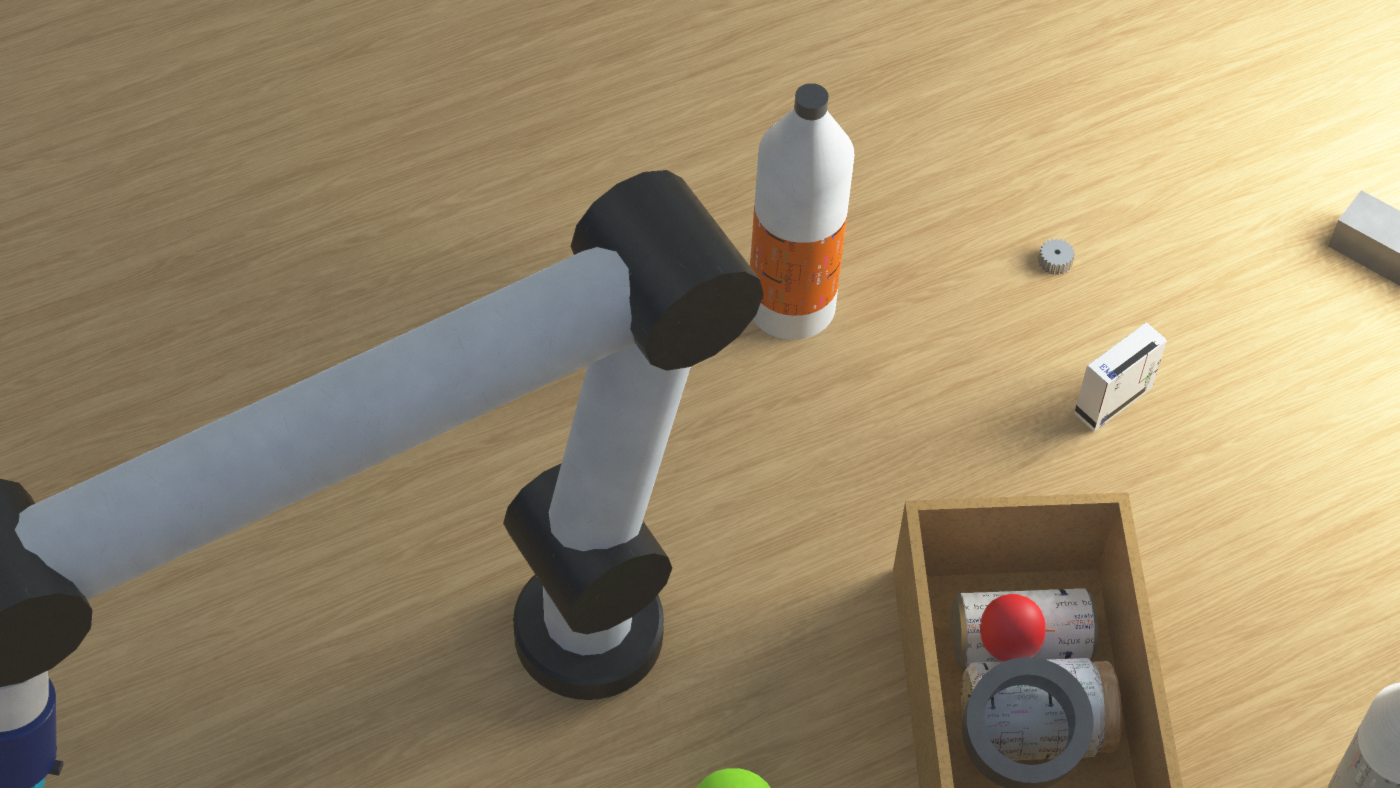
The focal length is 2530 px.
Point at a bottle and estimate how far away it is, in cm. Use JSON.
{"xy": [801, 217], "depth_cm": 232.6}
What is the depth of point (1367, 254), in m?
2.543
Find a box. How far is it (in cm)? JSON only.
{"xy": [1120, 376], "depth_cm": 237.6}
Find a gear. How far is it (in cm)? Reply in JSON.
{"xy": [1056, 256], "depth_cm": 253.3}
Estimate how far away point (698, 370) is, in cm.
246.1
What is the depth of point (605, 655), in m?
2.241
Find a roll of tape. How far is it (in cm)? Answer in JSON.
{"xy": [1050, 684], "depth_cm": 213.6}
